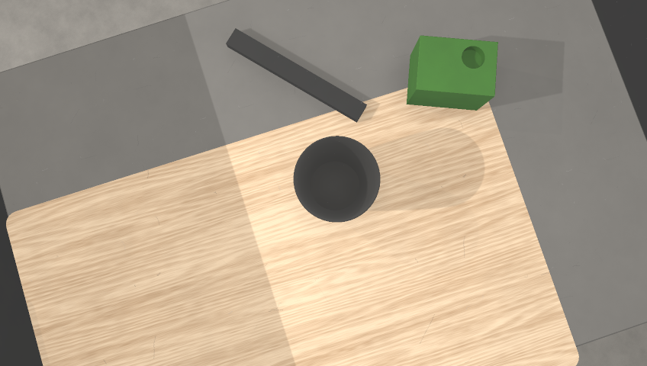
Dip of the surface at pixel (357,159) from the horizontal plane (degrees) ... 79
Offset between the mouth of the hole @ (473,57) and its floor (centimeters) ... 1
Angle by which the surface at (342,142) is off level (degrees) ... 83
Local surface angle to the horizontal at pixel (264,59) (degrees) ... 0
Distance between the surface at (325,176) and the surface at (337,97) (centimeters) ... 9
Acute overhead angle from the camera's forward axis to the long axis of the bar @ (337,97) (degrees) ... 60
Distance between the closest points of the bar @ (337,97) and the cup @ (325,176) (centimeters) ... 5
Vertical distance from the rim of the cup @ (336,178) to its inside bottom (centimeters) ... 8
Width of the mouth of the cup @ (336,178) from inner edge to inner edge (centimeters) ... 8
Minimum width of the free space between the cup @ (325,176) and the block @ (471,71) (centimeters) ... 9
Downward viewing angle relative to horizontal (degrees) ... 85
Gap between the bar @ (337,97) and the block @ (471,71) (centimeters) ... 5
